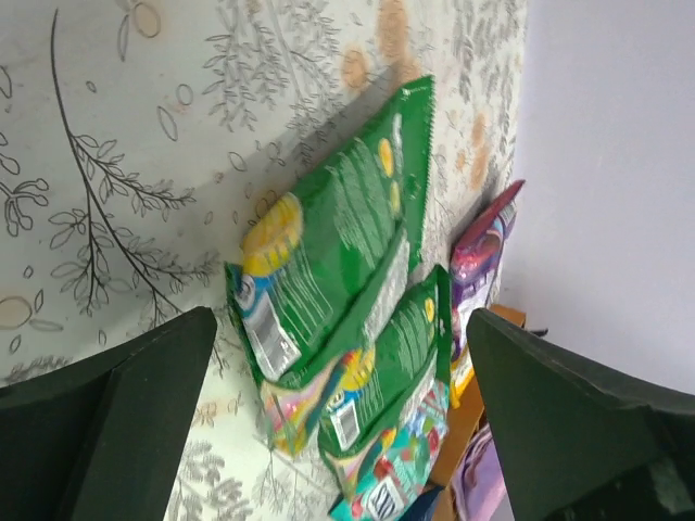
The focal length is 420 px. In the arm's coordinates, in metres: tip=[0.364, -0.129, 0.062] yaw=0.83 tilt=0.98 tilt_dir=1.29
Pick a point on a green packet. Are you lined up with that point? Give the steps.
Green packet: pixel (315, 250)
Going straight down, the gripper lands at: (291, 297)
Gap right in the image ~ 0.019 m
Gap up in the image ~ 0.012 m
Image right, in the arm's axes = (cos(yaw), sin(yaw)) = (cos(0.83), sin(0.83)) = (0.675, 0.738)
Image up, in the arm's axes = (-sin(yaw), cos(yaw)) = (-0.738, 0.675)
Move = gap right * image right + gap up * image up = 0.019 * (0.675, 0.738) + 0.012 * (-0.738, 0.675) = (0.004, 0.022) m
Goal = tip + move = (0.364, -0.129) + (0.004, 0.022) = (0.368, -0.107) m
Distance to move = sqrt(0.004**2 + 0.022**2) = 0.022 m
Lined up (within 0.02 m)? 0.022 >= 0.02, so no
